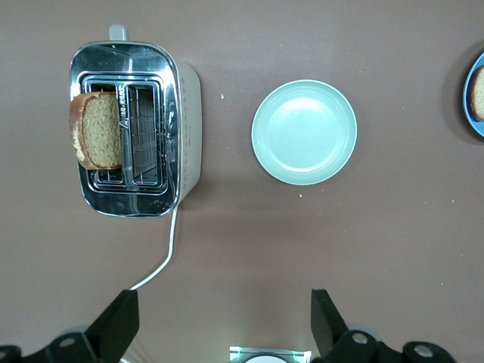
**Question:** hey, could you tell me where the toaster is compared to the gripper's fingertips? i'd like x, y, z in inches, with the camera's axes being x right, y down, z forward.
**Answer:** (-4.3, -7.6, 9.0)

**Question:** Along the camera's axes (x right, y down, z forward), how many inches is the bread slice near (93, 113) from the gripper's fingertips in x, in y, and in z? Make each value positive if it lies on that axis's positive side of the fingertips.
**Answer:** (-7.3, -6.1, 8.5)

